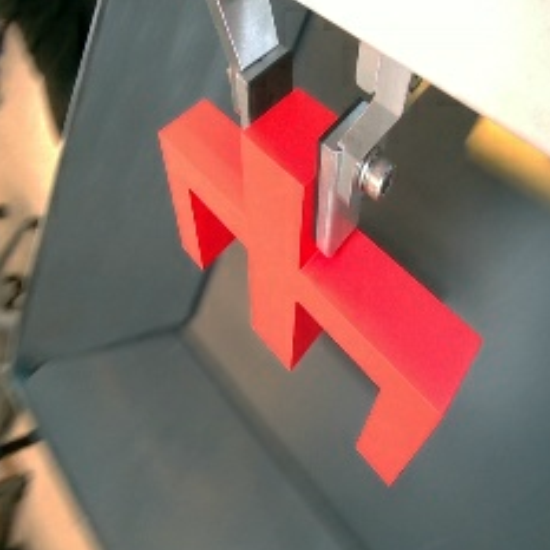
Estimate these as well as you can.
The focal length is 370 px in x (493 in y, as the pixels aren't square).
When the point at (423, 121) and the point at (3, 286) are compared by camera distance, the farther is the point at (3, 286).
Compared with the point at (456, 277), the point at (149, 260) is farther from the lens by 13.4 cm.
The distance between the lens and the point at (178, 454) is 47.0 cm.
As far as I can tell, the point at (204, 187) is 17.0 cm from the camera.
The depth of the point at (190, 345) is 54.0 cm.
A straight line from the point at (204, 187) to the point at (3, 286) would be 247.9 cm long.
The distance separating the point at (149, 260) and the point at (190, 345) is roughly 10.9 cm.
